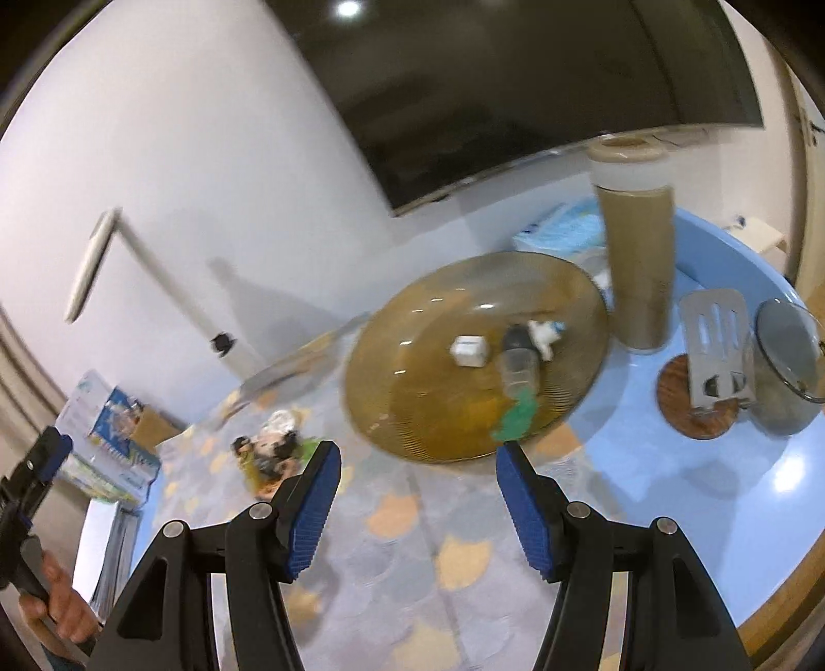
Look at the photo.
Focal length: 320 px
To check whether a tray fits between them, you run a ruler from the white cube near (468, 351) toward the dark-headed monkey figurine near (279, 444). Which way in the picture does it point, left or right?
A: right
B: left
B
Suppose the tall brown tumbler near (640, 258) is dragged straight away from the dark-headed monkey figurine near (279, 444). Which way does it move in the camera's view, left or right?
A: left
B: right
B
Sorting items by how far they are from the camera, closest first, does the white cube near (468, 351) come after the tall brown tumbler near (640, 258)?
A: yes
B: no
A
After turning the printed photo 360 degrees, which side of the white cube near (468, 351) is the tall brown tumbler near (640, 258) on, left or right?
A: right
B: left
A
